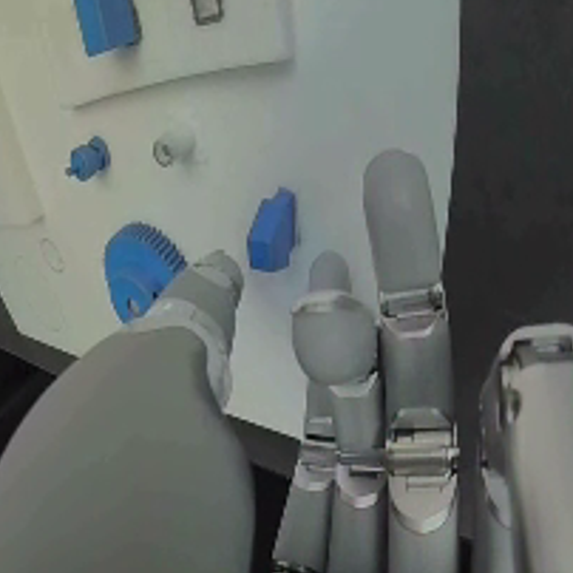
pixel <282, 217> depth estimate - 0.152 m
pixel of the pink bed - no pink bed in this image
gear (x, y) - <140, 270>
